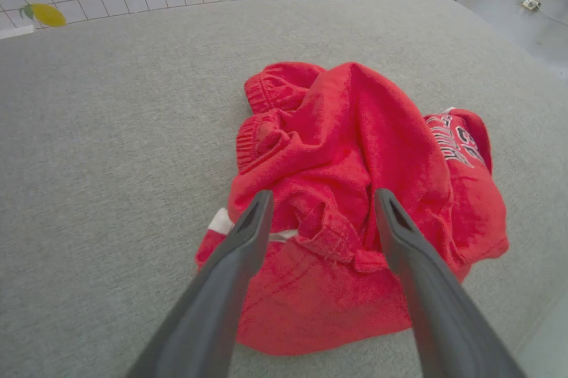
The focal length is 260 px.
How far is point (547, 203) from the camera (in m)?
0.252
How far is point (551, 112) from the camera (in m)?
0.335
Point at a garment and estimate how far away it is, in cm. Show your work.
Pixel: (337, 140)
Edge pixels: (324, 349), (398, 88)
Apparent span = sqrt((398 - 324)^2 + (349 - 88)^2) = 271 px
Physical span ≈ 16.4 cm
Depth = focal length * physical span / apparent span = 260 * 16.4 / 271 = 15.7 cm
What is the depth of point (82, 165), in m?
0.165
